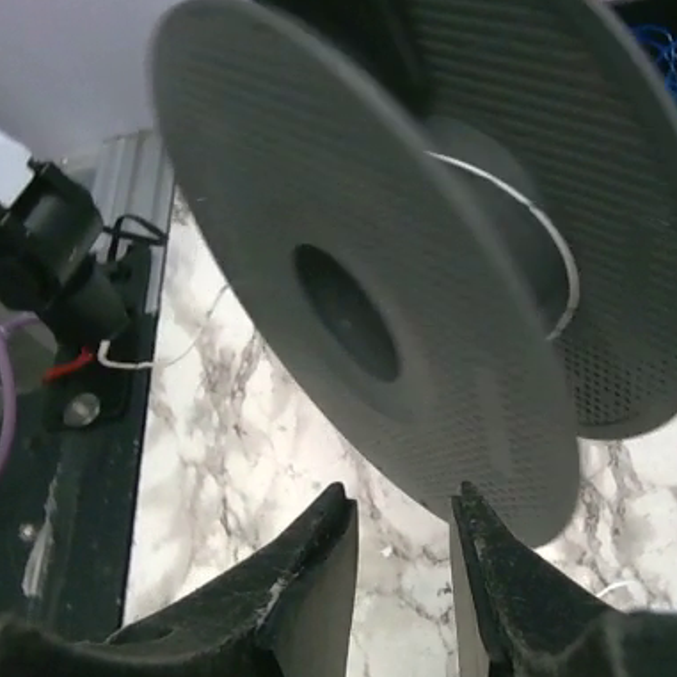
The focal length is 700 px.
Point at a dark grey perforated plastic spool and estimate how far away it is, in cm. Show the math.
Location: (299, 162)
Opposite edges: (174, 11), (561, 527)
Span in the image = sqrt((561 - 174)**2 + (527 - 11)**2) = 645 px
True span ~ 18.1 cm
Depth = focal length * true span / span in the image = 700 * 18.1 / 645 = 19.6 cm
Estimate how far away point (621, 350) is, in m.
0.241
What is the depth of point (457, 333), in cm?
18.0
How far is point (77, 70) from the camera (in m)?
0.708
